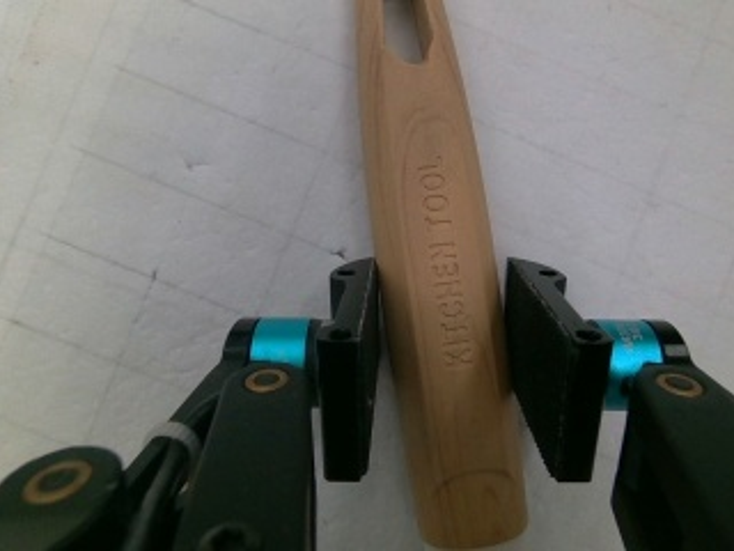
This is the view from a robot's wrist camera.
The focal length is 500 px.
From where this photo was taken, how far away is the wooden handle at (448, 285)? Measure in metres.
0.081 metres
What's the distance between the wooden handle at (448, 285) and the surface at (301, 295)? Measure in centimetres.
3.6 centimetres
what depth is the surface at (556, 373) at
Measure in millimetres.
67 millimetres
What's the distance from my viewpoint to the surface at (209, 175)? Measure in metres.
0.106 metres
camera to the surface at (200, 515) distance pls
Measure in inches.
1.8 inches
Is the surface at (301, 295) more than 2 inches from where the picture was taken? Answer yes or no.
yes
